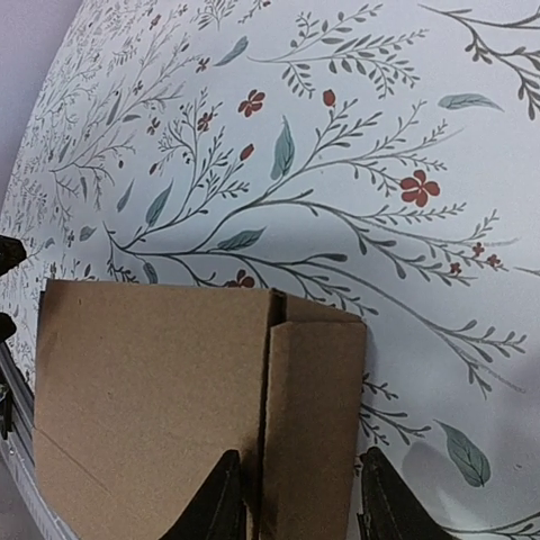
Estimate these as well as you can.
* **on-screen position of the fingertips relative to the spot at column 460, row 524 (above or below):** above
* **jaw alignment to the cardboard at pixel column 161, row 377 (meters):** left by 0.045 and up by 0.006
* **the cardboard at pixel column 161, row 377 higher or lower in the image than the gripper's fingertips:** higher
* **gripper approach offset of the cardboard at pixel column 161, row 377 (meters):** 0.028
